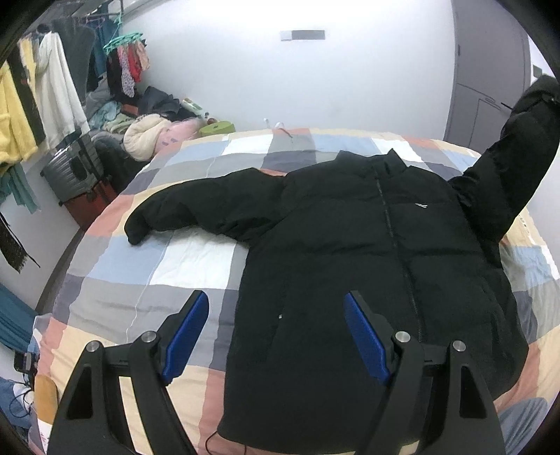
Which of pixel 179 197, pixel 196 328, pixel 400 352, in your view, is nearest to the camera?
pixel 400 352

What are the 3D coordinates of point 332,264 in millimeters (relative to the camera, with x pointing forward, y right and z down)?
(339, 91, 47)

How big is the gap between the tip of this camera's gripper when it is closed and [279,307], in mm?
185

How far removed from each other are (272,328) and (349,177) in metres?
0.40

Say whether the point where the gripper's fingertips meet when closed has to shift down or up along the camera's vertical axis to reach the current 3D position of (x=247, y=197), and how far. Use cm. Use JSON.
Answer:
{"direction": "up", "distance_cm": 11.5}

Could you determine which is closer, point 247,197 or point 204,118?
point 247,197

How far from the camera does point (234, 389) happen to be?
0.743 ft

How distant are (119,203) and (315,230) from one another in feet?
2.27

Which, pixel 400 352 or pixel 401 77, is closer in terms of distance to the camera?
pixel 400 352

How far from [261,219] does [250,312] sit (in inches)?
7.65

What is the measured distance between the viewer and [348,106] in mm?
1518

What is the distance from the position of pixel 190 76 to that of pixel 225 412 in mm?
2118

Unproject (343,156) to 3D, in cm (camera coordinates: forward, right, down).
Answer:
(56.5, 19.2, -22.4)

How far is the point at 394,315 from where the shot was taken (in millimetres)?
251

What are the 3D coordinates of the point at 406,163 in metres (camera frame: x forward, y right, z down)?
(0.620, 0.456, -0.251)

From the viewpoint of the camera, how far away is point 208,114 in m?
1.65

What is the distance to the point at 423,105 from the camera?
4.378 ft

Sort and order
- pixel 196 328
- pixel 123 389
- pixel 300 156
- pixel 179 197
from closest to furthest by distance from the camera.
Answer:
pixel 196 328 → pixel 123 389 → pixel 179 197 → pixel 300 156

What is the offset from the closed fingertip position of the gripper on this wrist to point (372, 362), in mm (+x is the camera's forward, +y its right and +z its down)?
(-60, 40, 17)

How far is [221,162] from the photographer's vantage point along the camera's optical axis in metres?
0.71

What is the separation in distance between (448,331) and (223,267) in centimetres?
41.2

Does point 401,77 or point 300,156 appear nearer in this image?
point 300,156

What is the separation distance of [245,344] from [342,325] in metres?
0.14

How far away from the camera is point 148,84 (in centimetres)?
138.9

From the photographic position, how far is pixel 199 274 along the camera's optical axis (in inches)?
16.06

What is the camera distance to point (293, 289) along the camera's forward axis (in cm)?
31.7

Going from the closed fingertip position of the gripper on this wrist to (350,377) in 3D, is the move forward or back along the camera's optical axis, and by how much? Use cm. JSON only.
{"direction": "forward", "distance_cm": 7.9}
